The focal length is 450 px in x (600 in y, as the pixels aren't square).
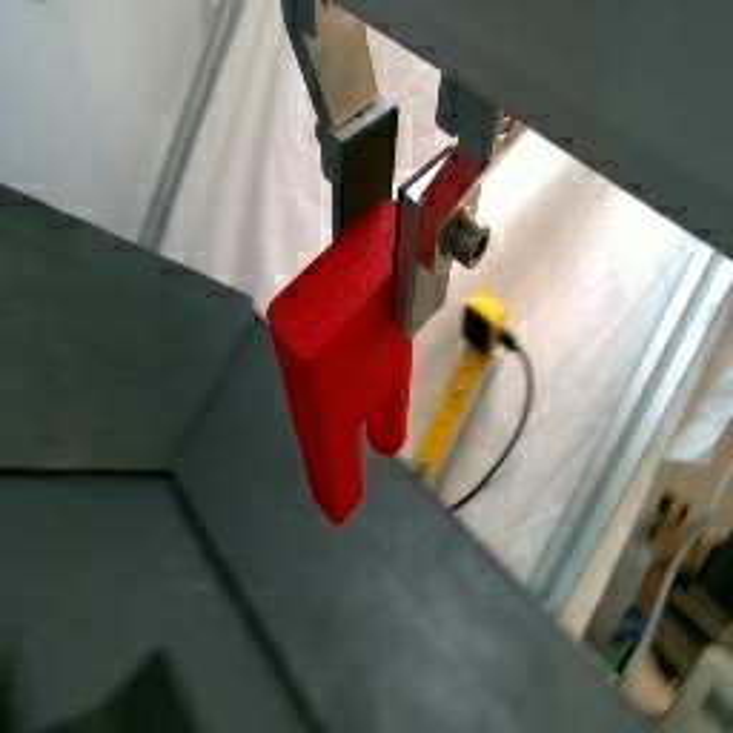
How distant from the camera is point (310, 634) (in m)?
0.420

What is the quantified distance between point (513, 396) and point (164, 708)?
450mm

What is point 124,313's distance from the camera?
1.679ft

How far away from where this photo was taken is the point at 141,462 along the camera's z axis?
0.505 m

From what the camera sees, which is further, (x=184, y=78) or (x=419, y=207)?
(x=184, y=78)

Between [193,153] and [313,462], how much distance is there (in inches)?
38.40

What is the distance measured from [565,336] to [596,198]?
0.134m

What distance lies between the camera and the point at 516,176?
601mm

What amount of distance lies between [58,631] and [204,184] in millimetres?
770

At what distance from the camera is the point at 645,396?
453 millimetres

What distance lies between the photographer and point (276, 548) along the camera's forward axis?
1.541 ft

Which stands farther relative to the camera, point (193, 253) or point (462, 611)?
point (193, 253)

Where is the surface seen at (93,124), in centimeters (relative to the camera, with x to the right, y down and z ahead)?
(-52.6, -36.5, 88.1)

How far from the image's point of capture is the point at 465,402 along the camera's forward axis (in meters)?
0.547

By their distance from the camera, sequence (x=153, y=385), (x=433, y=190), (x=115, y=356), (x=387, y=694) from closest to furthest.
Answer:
(x=433, y=190) → (x=387, y=694) → (x=115, y=356) → (x=153, y=385)

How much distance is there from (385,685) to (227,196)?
750 mm

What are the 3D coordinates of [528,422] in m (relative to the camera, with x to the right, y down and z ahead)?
(0.207, 0.048, 0.543)

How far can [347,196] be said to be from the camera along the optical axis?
120 mm

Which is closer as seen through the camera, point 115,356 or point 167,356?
point 115,356

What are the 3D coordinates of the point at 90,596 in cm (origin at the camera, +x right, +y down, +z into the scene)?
(-21.8, 13.9, 36.1)

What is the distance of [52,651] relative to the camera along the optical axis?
1.024 feet

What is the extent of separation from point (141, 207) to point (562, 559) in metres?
0.971

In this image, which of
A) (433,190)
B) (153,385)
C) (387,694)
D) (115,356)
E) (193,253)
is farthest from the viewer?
(193,253)
